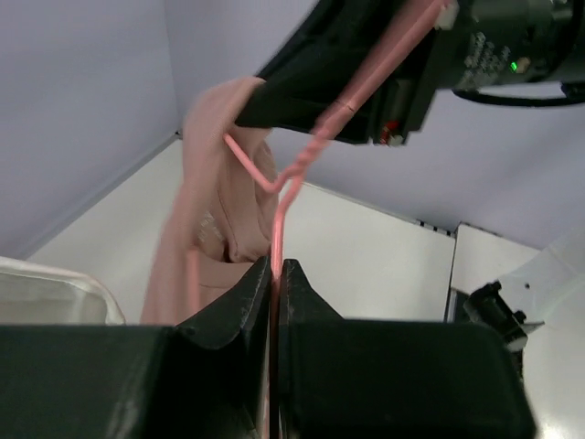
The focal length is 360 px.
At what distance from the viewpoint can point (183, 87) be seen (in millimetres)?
855

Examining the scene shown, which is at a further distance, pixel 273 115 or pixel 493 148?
pixel 493 148

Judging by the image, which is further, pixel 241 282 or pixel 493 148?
pixel 493 148

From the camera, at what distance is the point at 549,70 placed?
0.17 metres

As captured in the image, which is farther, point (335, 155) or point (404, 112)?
point (335, 155)

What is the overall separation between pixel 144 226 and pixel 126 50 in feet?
1.15

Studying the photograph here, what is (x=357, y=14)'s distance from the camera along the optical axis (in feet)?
0.47

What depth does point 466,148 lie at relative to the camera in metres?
0.68

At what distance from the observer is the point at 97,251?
645 millimetres

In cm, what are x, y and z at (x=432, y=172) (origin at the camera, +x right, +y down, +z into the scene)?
(29.9, -11.0, 74.0)

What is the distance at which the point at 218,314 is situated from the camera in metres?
0.09

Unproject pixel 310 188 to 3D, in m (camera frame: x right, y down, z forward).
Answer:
(0.049, -0.083, 0.819)

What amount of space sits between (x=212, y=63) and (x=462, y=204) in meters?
0.62

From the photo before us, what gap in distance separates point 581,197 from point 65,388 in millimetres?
840

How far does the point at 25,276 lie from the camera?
29.0cm

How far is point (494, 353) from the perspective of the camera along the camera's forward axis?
32 mm

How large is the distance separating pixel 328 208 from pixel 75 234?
0.51 meters
